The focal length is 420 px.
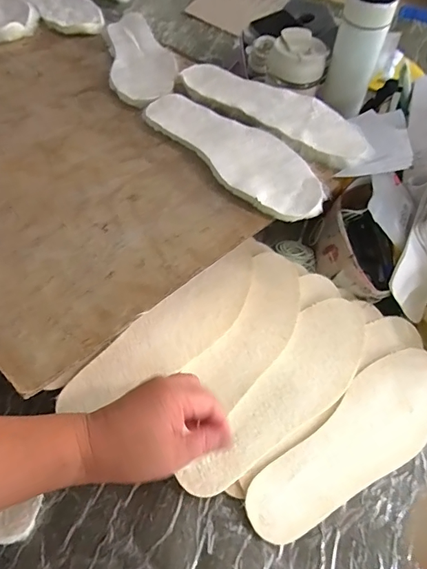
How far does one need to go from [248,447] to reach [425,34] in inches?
37.62

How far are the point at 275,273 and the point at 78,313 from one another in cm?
23.6

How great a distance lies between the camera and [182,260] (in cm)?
40.9

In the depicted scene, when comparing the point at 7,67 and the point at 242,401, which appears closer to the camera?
the point at 242,401

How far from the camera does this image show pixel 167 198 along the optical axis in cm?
46.7

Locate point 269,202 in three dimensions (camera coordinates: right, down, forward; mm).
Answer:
(59, -86, 442)

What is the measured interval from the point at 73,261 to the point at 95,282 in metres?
0.04

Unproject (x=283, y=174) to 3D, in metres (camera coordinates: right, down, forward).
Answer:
(0.078, -0.123, 0.471)

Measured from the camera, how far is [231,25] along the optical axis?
0.96 metres

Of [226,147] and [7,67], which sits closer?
[226,147]

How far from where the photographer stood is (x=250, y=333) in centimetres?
46.1

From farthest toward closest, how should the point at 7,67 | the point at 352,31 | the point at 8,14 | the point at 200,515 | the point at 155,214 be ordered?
the point at 8,14
the point at 7,67
the point at 352,31
the point at 155,214
the point at 200,515

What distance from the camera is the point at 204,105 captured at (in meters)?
0.56

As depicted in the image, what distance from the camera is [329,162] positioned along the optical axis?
19.30 inches

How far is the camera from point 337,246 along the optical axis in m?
0.53

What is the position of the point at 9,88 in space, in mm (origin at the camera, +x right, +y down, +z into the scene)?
(-301, -290, 621)

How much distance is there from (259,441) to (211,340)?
4.41 inches

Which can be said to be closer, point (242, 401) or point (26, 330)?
point (26, 330)

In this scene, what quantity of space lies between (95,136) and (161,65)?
177 mm

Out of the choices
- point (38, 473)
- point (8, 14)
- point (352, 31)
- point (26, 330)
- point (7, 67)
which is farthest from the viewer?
point (8, 14)

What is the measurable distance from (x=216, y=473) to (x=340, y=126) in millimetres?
427

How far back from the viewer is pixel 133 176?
0.49 m

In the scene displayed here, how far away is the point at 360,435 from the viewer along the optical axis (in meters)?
0.44
